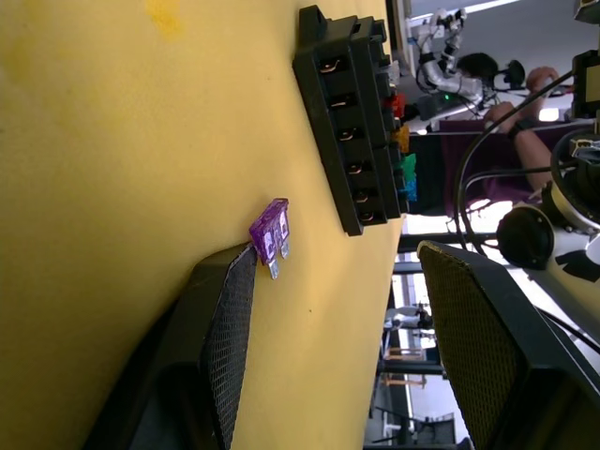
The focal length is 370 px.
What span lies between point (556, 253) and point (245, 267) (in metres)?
0.350

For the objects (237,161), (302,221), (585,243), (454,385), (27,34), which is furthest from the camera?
(585,243)

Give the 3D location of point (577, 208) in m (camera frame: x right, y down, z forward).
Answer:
(0.217, -0.011, 0.285)

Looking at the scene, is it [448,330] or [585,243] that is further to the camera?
[585,243]

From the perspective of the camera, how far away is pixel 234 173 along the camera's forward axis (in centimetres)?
10.2

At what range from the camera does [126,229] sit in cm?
6.7

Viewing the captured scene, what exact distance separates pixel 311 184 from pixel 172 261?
0.088 m

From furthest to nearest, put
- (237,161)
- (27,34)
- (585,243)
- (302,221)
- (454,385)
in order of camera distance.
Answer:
(585,243), (302,221), (237,161), (454,385), (27,34)

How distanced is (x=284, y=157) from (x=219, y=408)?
88mm

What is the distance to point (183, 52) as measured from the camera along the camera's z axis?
3.28 inches

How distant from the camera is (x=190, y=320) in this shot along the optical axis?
61mm

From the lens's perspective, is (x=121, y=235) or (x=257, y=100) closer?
(x=121, y=235)

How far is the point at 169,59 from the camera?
7.9 cm

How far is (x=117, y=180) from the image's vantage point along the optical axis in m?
0.066

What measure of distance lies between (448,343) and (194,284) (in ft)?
0.176

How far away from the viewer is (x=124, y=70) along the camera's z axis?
0.224 ft

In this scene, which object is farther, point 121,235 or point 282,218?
point 282,218

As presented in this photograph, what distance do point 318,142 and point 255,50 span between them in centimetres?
5.4

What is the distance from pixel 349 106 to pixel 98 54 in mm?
106

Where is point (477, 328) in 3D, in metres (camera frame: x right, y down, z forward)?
(0.033, 0.020, 0.067)

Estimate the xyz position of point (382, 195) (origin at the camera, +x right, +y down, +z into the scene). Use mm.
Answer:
(40, -13, 179)

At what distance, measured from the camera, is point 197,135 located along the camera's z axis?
8.7cm

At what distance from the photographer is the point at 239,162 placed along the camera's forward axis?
0.343ft
